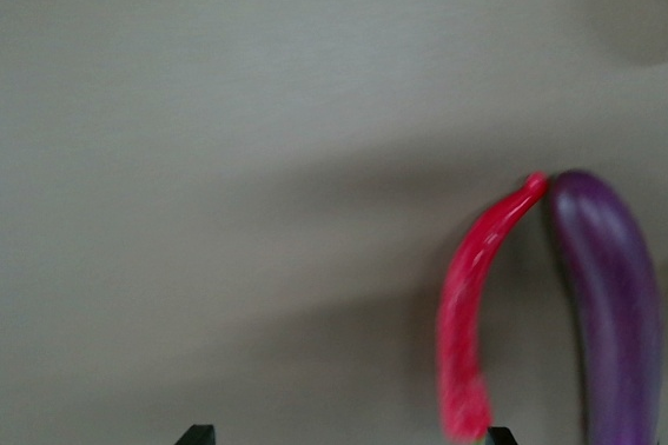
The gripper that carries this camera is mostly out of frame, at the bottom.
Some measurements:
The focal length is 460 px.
lateral/vertical alignment correction for the eggplant at pixel 601,244
In centimetres, please.
=> 11.6 cm to the right, 6.7 cm up
Give the along-axis distance from the fingertip plane to the red chili pepper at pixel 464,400. In centimetres, please.
=> 9.8 cm
Lateral offset direction of the red chili pepper relative to the TCP: left or right?
=> right
How far forward along the gripper's pointing direction does the eggplant at pixel 601,244 sit relative to the gripper's fingertips in centimetres?
=> 6.0 cm
